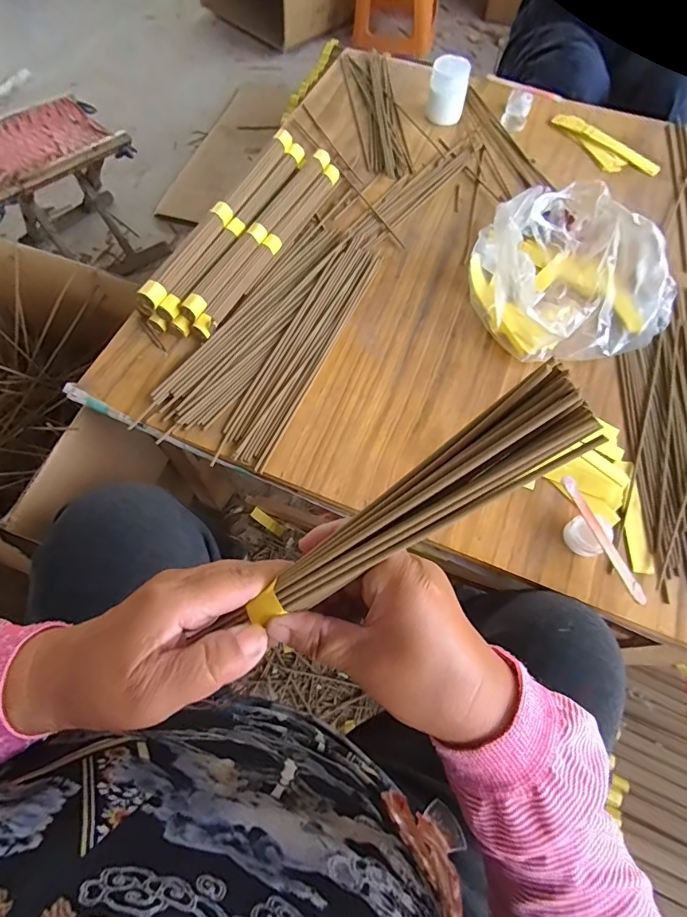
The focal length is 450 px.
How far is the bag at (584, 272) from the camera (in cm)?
51.5
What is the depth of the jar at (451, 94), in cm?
68.8
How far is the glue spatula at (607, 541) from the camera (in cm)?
41.2
